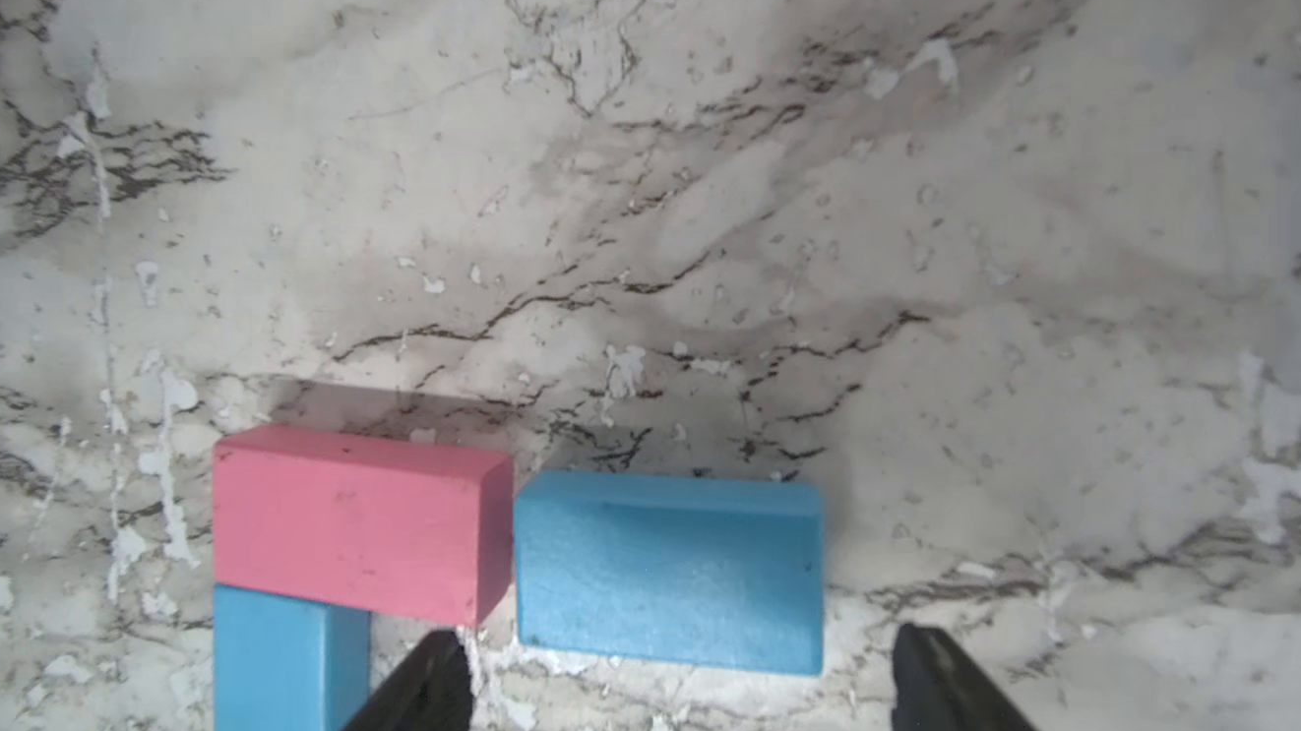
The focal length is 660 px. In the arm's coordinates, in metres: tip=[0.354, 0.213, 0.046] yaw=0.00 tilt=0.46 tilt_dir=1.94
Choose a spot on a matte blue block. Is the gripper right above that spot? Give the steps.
Matte blue block: pixel (671, 569)
Spot straight below the gripper: (689, 605)
Gap right in the image ~ -0.004 m
Gap up in the image ~ 0.006 m
Image right, in the arm's axes = (cos(yaw), sin(yaw)) = (cos(0.00), sin(0.00)) = (1.000, 0.000)
Image up, in the arm's axes = (-sin(yaw), cos(yaw)) = (0.000, 1.000)
Move = gap right * image right + gap up * image up = -0.004 * (1.000, 0.000) + 0.006 * (0.000, 1.000) = (-0.004, 0.006) m
New position = tip + move = (0.354, 0.213) + (-0.004, 0.006) = (0.350, 0.219) m
Length of the move = sqrt((-0.004)**2 + 0.006**2) = 0.007 m
Lined up (within 0.02 m)? 0.007 < 0.02, so yes
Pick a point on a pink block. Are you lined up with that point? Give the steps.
Pink block: pixel (369, 524)
Spot straight below the gripper: (689, 605)
Gap right in the image ~ -0.065 m
Gap up in the image ~ 0.007 m
Image right, in the arm's axes = (cos(yaw), sin(yaw)) = (cos(0.00), sin(0.00)) = (1.000, 0.000)
Image up, in the arm's axes = (-sin(yaw), cos(yaw)) = (0.000, 1.000)
Move = gap right * image right + gap up * image up = -0.065 * (1.000, 0.000) + 0.007 * (0.000, 1.000) = (-0.065, 0.007) m
New position = tip + move = (0.354, 0.213) + (-0.065, 0.007) = (0.289, 0.220) m
Length of the move = sqrt((-0.065)**2 + 0.007**2) = 0.065 m
Lined up (within 0.02 m)? 0.065 >= 0.02, so no
